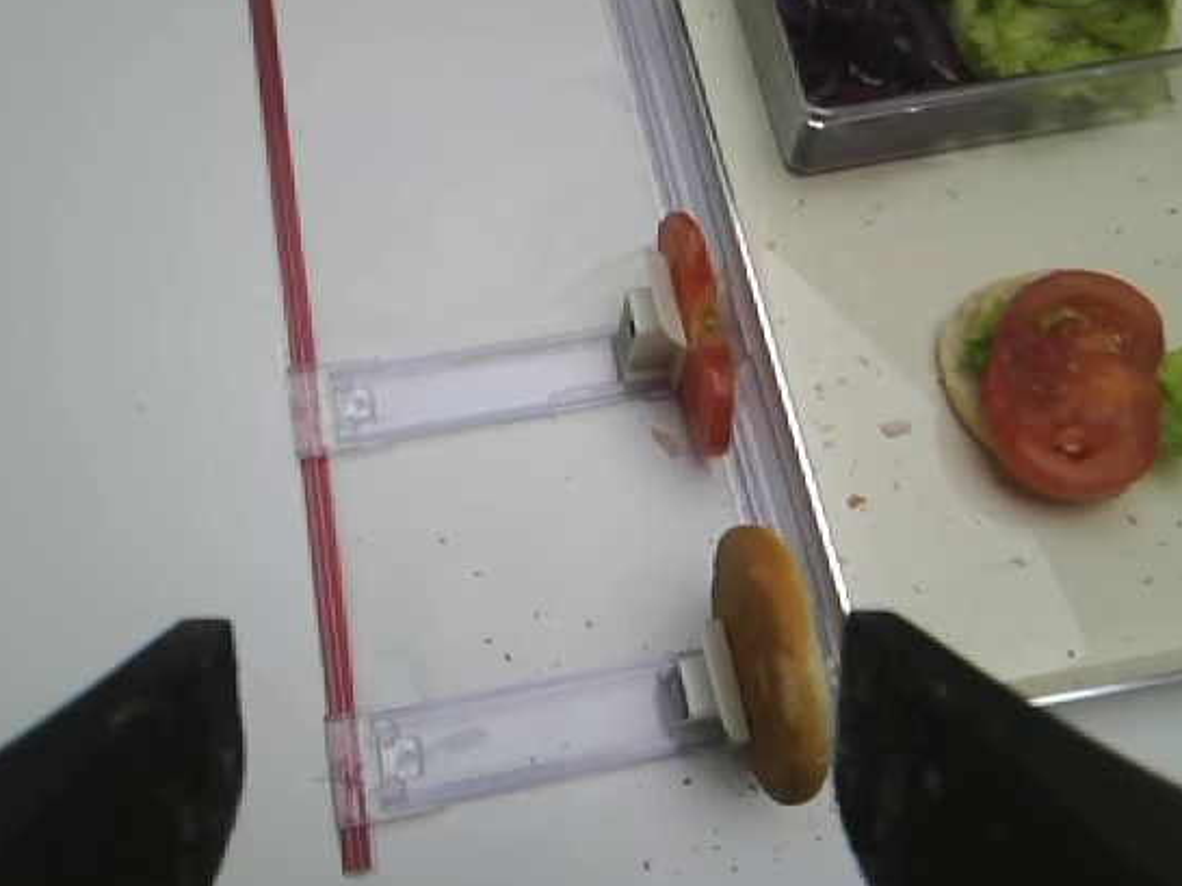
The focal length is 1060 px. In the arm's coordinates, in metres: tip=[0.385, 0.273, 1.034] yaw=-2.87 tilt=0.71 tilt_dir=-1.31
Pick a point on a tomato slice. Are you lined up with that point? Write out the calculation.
Tomato slice: pixel (1072, 386)
Where the gripper would land if it went straight down: (521, 772)
Gap right in the picture ≈ 0.202 m
Gap up in the picture ≈ 0.133 m
Picture right, in the arm's axes = (cos(yaw), sin(yaw)) = (cos(-2.87), sin(-2.87)) = (-0.963, -0.268)
Picture up, in the arm's axes = (-sin(yaw), cos(yaw)) = (0.268, -0.963)
Move = gap right * picture right + gap up * picture up = 0.202 * (-0.963, -0.268) + 0.133 * (0.268, -0.963) = (-0.159, -0.182) m
Target = tip + move = (0.385, 0.273) + (-0.159, -0.182) = (0.226, 0.091) m
Distance to move = sqrt((-0.159)^2 + (-0.182)^2) = 0.242 m
Lined up (within 0.02 m)? 0.242 >= 0.02, so no
